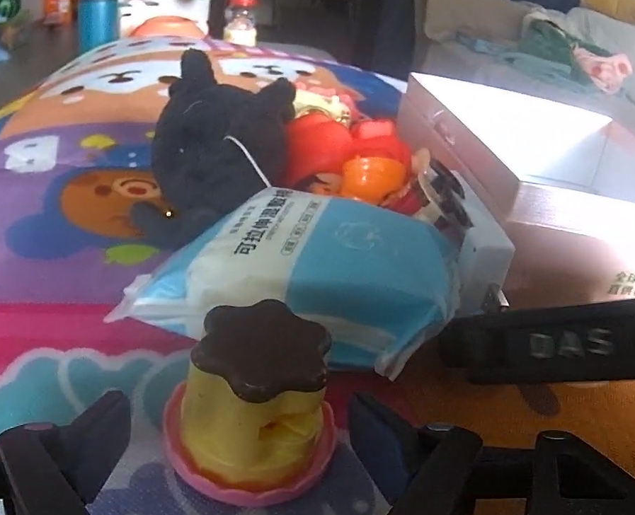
The camera is separated from the yellow toy pudding at (254, 420) by 5.1 inches.
Going straight from the spot at pixel (83, 300) to the blue tissue pack at (306, 267) covers 3.8 inches.
Checking the black plush at (221, 138) against the blue tissue pack at (306, 267), the farther from the camera turns out to be the black plush.
In this image, the depth of the spot at pixel (592, 374) is roughly 5.5 inches.
In camera coordinates, the spot at pixel (83, 300) has a depth of 8.1 inches.
From the lens, the spot at pixel (13, 8) is about 92.2 inches away.
The spot at pixel (384, 142) sits 12.1 inches from the camera.
